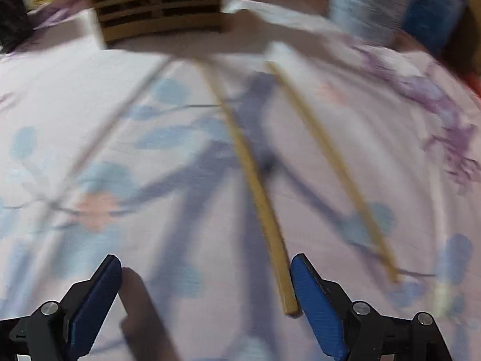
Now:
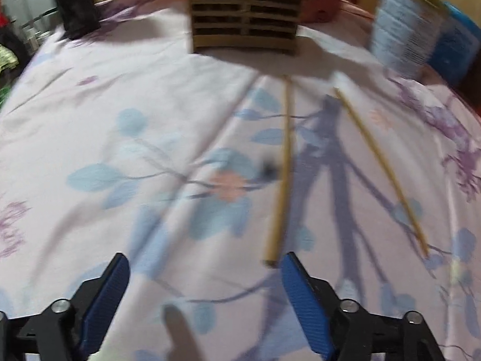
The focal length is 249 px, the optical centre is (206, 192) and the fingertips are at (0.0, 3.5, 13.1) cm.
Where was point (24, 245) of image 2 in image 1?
out of view
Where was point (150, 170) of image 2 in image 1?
[26, 198]
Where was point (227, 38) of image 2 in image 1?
[140, 25]
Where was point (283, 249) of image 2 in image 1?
[156, 294]
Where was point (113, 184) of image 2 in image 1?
out of view
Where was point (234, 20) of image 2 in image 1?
[144, 2]
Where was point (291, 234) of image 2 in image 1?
[168, 274]
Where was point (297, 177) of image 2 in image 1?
[186, 191]
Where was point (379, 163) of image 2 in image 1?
[325, 157]
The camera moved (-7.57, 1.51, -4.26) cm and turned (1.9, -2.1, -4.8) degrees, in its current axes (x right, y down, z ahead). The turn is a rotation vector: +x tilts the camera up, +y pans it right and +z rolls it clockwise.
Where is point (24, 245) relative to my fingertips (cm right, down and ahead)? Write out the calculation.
In image 1: out of view, so can't triangulate
Estimated depth ≈ 15.1 cm
Right of the camera ≈ -14.1 cm
Down from the camera ≈ 4.1 cm
From the fingertips = (right, down, depth) - fingertips = (-14.1, 4.1, 15.1) - (0.0, 3.5, 13.1) = (-14.1, 0.6, 2.0) cm
Between the fingers? no
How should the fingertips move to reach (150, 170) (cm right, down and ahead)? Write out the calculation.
In image 1: (26, 198)
Lens distortion: too large to triangulate
Estimated depth ≈ 18.6 cm
Right of the camera = (x - centre x) × depth / focal length = (150 - 206) × 18.6 / 249 = -4.2 cm
Down from the camera = (y - centre y) × depth / focal length = (170 - 192) × 18.6 / 249 = -1.6 cm
From the fingertips = (right, down, depth) - fingertips = (-4.2, -1.6, 18.6) - (0.0, 3.5, 13.1) = (-4.2, -5.1, 5.5) cm
Between the fingers? no
